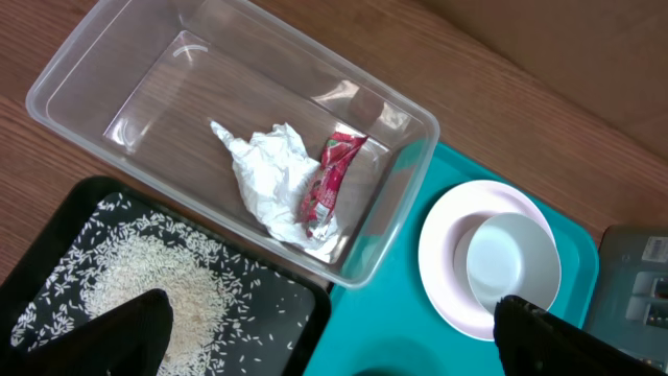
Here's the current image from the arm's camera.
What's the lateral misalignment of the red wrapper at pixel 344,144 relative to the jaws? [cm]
right by 1.2
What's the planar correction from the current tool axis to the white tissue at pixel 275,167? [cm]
left by 6.1; down by 6.0
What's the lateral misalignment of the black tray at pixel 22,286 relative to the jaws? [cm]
left by 29.3
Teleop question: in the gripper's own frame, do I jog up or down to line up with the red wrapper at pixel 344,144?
down
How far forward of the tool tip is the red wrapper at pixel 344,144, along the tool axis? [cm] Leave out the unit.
30.8
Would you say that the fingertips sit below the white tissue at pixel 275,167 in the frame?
yes
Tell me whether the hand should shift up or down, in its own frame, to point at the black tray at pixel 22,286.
down
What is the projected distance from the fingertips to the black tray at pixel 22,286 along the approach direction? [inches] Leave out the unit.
6.7
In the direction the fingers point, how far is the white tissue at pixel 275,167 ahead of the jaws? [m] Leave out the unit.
0.250
